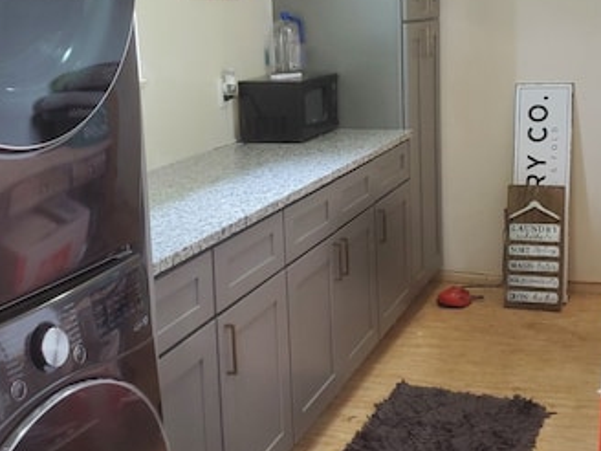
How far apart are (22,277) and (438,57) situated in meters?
3.12

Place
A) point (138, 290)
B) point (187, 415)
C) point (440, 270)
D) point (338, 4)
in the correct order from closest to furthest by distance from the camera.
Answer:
point (138, 290) < point (187, 415) < point (338, 4) < point (440, 270)

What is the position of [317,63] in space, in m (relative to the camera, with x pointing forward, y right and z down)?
(3.71, 0.08, -0.73)

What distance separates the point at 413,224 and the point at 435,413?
1041 millimetres

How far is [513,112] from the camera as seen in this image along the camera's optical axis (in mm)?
3945

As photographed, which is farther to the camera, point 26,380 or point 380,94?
point 380,94

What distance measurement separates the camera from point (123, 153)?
1404 millimetres

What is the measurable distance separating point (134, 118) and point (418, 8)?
2516mm

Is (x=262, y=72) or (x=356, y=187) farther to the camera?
(x=262, y=72)

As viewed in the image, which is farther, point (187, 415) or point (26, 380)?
point (187, 415)

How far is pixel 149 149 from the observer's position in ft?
9.39

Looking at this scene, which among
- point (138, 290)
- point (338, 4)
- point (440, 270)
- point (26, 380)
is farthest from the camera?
point (440, 270)

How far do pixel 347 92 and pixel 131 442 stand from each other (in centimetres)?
244

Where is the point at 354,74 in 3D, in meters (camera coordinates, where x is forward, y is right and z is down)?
(3.63, 0.24, -0.67)

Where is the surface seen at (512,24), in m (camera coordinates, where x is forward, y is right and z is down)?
(3.85, 1.00, -0.95)

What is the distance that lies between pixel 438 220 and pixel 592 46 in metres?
1.10

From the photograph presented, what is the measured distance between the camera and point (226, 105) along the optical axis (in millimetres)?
3321

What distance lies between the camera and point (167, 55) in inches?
115

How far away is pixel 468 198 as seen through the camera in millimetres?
4145

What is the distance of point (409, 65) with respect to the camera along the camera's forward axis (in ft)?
11.8

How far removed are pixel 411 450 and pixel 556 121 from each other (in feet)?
6.03

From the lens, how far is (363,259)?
3.15 meters

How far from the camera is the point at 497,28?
3881mm
